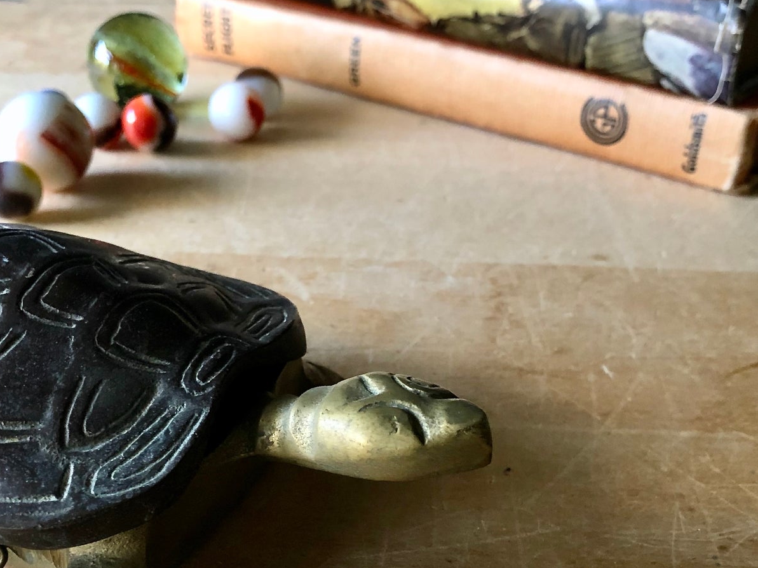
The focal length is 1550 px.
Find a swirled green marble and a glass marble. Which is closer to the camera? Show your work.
Swirled green marble: at (136, 58), depth ≈ 43.3 cm
Glass marble: at (44, 137), depth ≈ 38.7 cm
Comparison: 38.7 < 43.3
Answer: glass marble
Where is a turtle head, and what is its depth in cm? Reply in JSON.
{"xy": [377, 429], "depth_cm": 24.8}
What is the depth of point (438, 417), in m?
0.247
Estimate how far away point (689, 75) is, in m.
0.387
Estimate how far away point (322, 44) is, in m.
0.456
